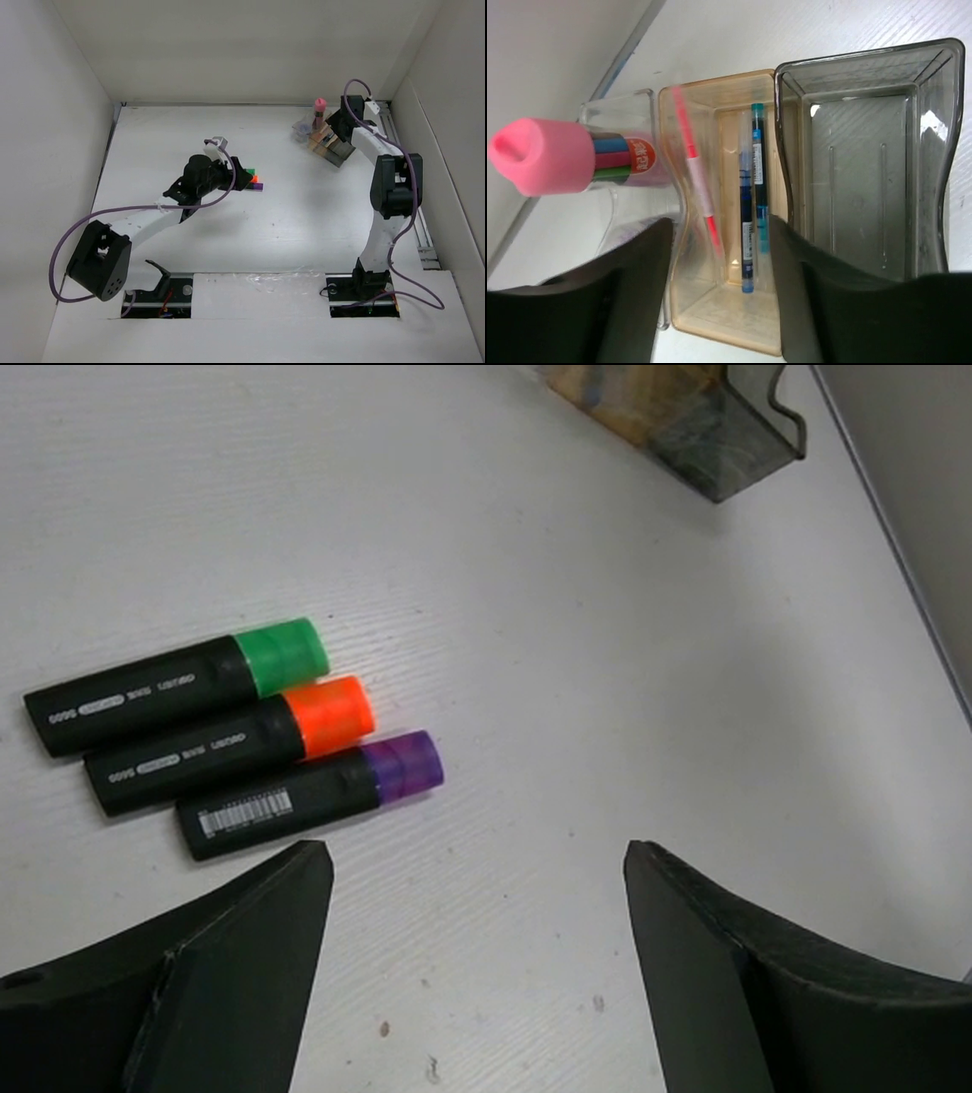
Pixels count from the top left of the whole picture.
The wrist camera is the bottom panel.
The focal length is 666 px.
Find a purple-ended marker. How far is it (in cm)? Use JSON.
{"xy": [310, 795], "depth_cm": 25.6}
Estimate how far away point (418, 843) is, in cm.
29.0
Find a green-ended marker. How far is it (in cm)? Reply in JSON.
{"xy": [176, 683], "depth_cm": 24.0}
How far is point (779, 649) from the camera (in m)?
0.457
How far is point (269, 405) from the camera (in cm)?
29.9
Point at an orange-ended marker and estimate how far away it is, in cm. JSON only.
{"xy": [233, 744], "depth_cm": 24.6}
